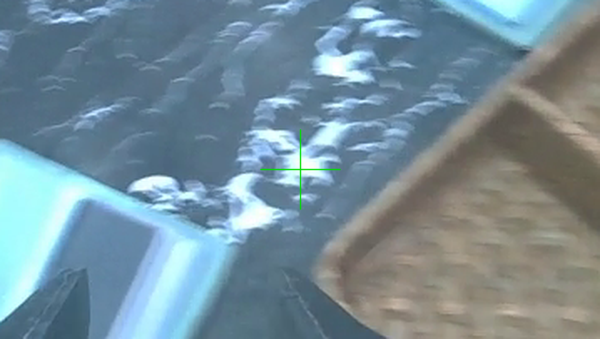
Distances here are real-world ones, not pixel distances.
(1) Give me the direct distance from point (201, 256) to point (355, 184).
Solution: approx. 7.7cm
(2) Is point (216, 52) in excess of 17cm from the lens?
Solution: yes
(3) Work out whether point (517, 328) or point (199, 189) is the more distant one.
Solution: point (199, 189)
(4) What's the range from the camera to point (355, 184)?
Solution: approx. 33.7cm
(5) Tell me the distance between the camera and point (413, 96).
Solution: approx. 34.5cm
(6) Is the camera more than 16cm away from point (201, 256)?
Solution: yes
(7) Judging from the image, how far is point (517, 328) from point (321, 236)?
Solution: approx. 8.8cm
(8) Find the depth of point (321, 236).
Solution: approx. 33.3cm
